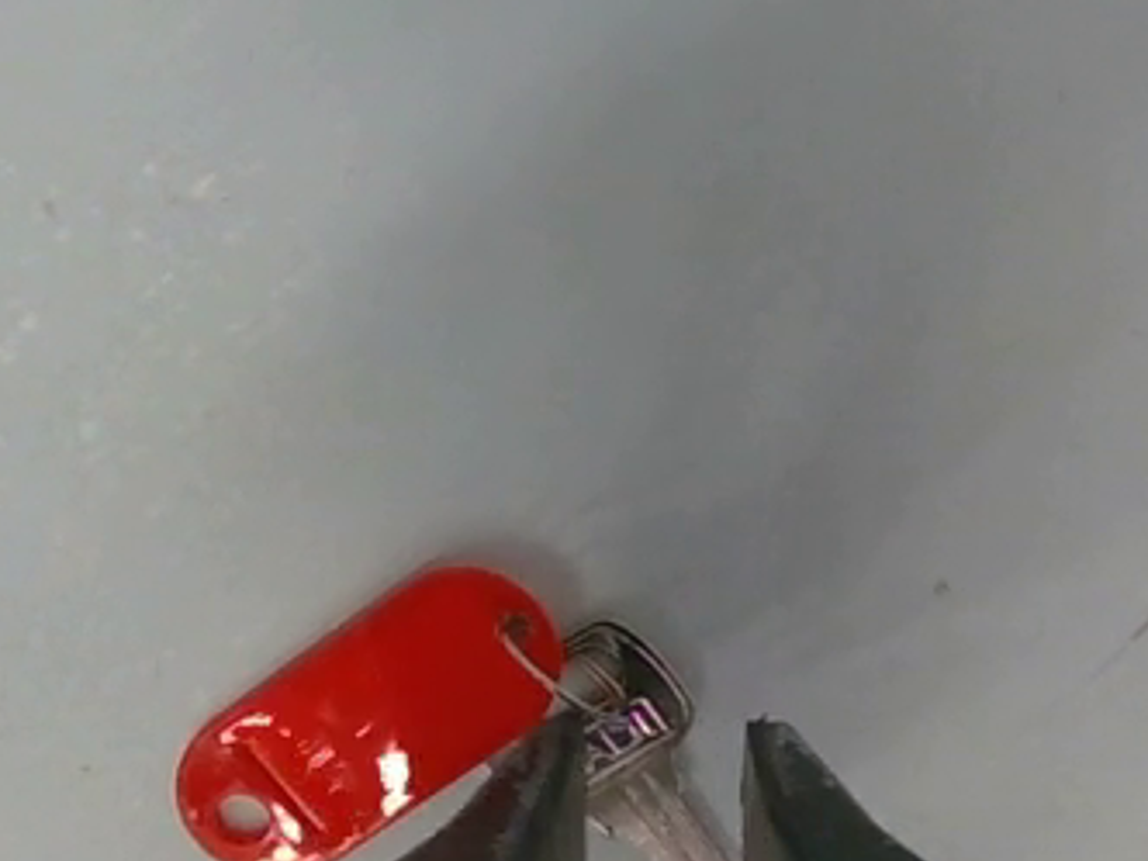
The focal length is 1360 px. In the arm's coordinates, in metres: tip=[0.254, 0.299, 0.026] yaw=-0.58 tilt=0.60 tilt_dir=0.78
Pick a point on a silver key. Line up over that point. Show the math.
Silver key: pixel (637, 707)
Where the gripper would land: (655, 728)
Gap right in the picture ≈ -0.002 m
Gap up in the picture ≈ 0.003 m
Picture right, in the arm's axes = (cos(yaw), sin(yaw)) = (cos(-0.58), sin(-0.58)) = (0.836, -0.548)
Picture up, in the arm's axes = (-sin(yaw), cos(yaw)) = (0.548, 0.836)
Move = gap right × picture right + gap up × picture up = -0.002 × (0.836, -0.548) + 0.003 × (0.548, 0.836) = (0.000, 0.004) m
New position = tip + move = (0.254, 0.299) + (0.000, 0.004) = (0.254, 0.303) m
Length of the move = √(0.000² + 0.004²) = 0.004 m
Lined up before moving (within 0.02 m)? 0.004 < 0.02, so yes
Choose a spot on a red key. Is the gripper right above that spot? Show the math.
Red key: pixel (416, 689)
Where the gripper would land: (655, 728)
Gap right in the picture ≈ -0.026 m
Gap up in the picture ≈ 0.007 m
Picture right, in the arm's axes = (cos(yaw), sin(yaw)) = (cos(-0.58), sin(-0.58)) = (0.836, -0.548)
Picture up, in the arm's axes = (-sin(yaw), cos(yaw)) = (0.548, 0.836)
Move = gap right × picture right + gap up × picture up = -0.026 × (0.836, -0.548) + 0.007 × (0.548, 0.836) = (-0.018, 0.020) m
New position = tip + move = (0.254, 0.299) + (-0.018, 0.020) = (0.236, 0.319) m
Length of the move = √((-0.018)² + 0.020²) = 0.027 m
Lined up (within 0.02 m)? 0.027 ≥ 0.02, so no
